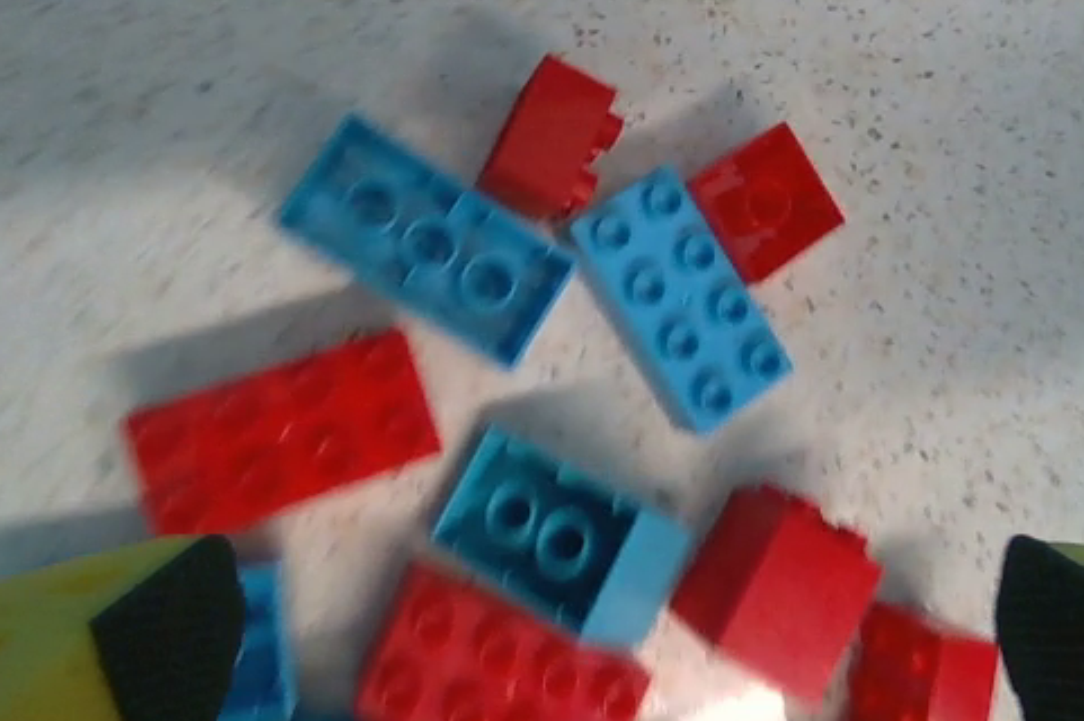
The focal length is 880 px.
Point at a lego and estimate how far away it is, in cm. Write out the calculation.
Pixel: (674, 298)
Edge pixels: (614, 197), (741, 407)
Apparent size = √((741 - 614)² + (407 - 197)²) = 245 px
Real size ≈ 6.2 cm
Depth = focal length · real size / apparent size = 880 · 6.2 / 245 = 22.3 cm
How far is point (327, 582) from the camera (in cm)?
21.1
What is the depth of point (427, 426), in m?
0.203
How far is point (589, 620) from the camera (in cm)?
18.9
